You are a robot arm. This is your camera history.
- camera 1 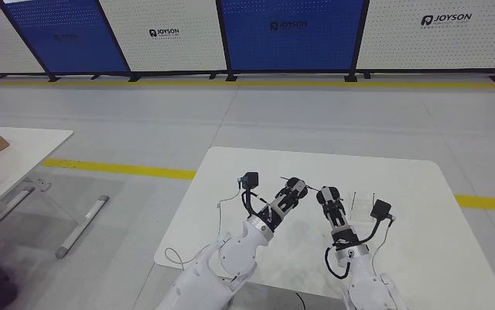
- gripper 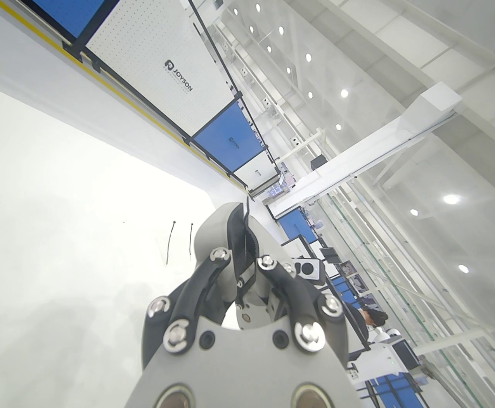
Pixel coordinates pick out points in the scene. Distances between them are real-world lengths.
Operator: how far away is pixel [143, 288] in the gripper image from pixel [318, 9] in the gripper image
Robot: 5661 mm
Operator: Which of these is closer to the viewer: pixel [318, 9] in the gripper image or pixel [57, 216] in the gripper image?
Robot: Pixel [57, 216] in the gripper image
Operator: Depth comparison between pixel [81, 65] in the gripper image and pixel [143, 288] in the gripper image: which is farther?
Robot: Pixel [81, 65] in the gripper image
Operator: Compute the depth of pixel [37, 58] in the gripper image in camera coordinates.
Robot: 1035 mm
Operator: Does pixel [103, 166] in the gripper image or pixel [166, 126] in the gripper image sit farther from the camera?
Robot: Pixel [166, 126] in the gripper image
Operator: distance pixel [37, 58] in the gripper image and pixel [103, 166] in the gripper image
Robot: 1423 mm
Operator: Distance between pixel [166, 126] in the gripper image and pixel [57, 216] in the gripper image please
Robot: 2035 mm
